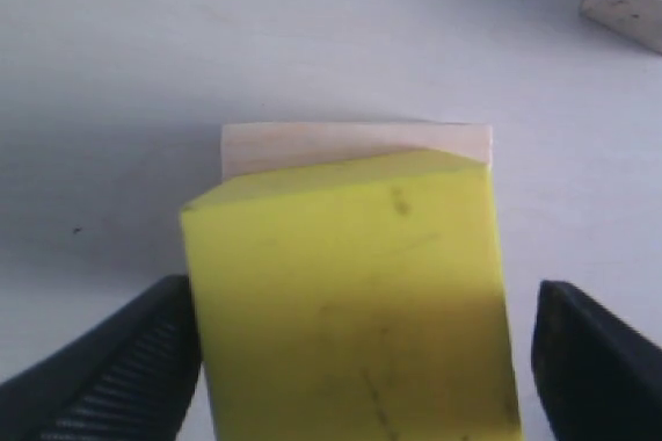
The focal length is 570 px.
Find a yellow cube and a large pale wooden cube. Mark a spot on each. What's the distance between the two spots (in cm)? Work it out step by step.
Yellow cube: pixel (349, 311), depth ≈ 11.0 cm
Large pale wooden cube: pixel (349, 142), depth ≈ 16.7 cm
Offset across the image ≈ 3.5 cm
Depth offset = 16.7 - 11.0 = 5.7 cm
Total distance = √(offset across the image² + depth offset²) = √(3.5² + 5.7²) = 6.7 cm
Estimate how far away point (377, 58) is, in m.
0.24
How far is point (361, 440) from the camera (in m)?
0.11
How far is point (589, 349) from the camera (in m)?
0.10
